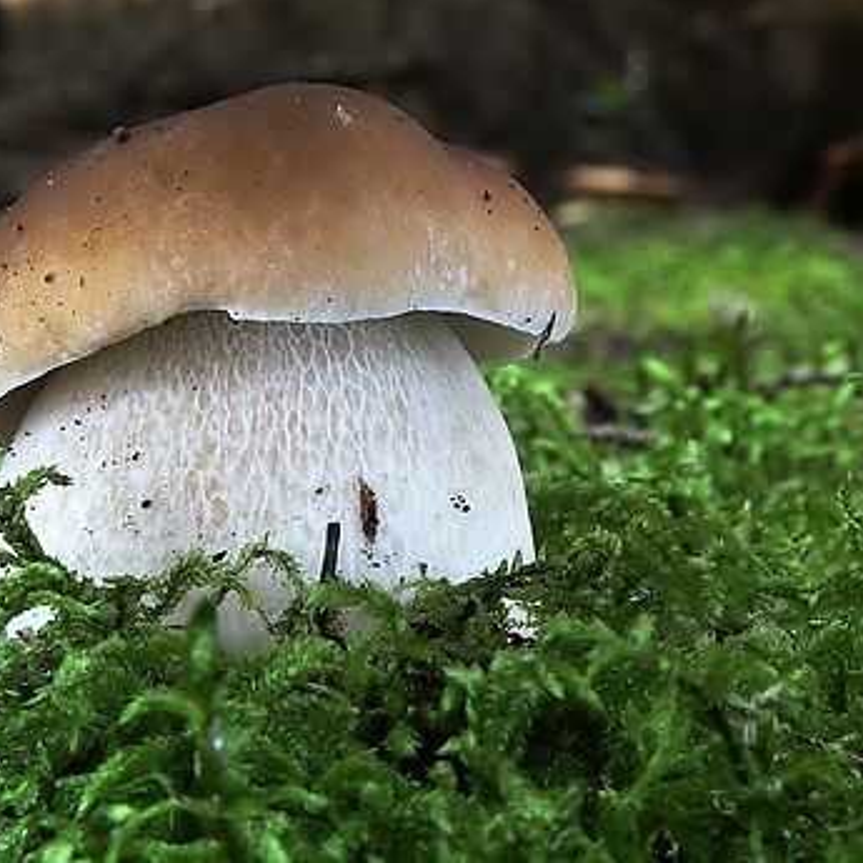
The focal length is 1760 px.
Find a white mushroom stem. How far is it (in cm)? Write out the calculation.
Position in the image: (276, 456)
Edges: (11, 446), (516, 461)
Size in the image = sqrt((516 - 11)^2 + (461 - 446)^2) = 505 px
Real size ≈ 8.2 cm
Depth = focal length * real size / size in the image = 1760 * 8.2 / 505 = 28.6 cm
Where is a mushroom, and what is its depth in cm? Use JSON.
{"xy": [258, 346], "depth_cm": 29.2}
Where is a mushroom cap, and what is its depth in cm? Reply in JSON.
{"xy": [243, 246], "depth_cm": 26.3}
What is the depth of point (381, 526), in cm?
28.2
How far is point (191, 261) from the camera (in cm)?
26.3
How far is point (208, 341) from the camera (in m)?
0.291
